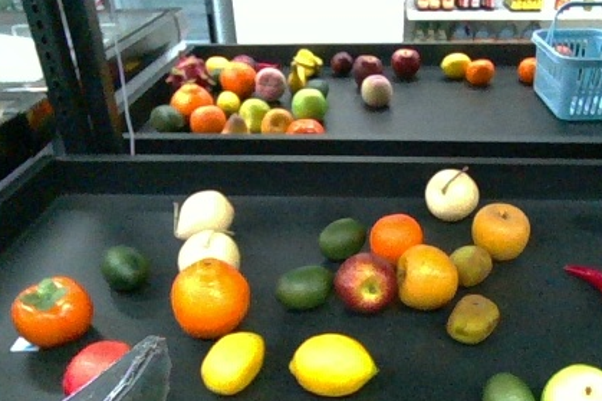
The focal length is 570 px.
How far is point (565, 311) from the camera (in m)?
0.761
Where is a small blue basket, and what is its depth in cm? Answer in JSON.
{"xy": [585, 84], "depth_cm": 133.1}
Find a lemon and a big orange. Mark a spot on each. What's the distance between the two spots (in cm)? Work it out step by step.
Lemon: at (332, 364), depth: about 62.5 cm
Big orange: at (211, 295), depth: about 68.7 cm
Difference across the image: about 16.3 cm
Depth difference = 68.7 - 62.5 = 6.2 cm
Total distance = sqrt(difference across the image^2 + depth difference^2) = sqrt(16.3^2 + 6.2^2) = 17.4 cm
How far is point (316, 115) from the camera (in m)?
1.325
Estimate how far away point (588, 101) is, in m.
1.353
